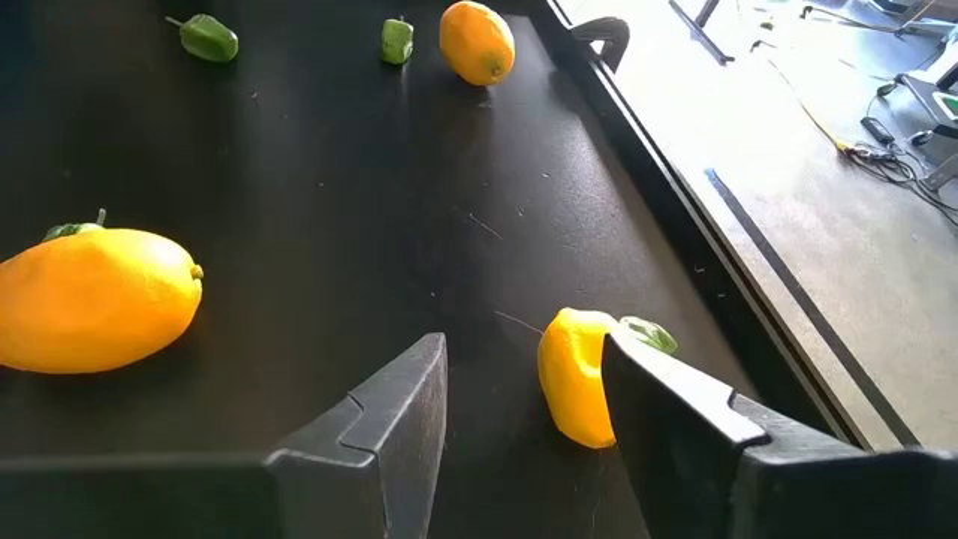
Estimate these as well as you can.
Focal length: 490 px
Looking from the camera, where would a wedge on the yellow pepper at pixel <577, 373> stop it from drifting sideways into the large yellow fruit at pixel <92, 297>, right or left?
left

With the camera looking straight north, which compass direction, west or east, leads from the yellow pepper at pixel <577, 373> toward the large yellow fruit at pixel <92, 297>?
west

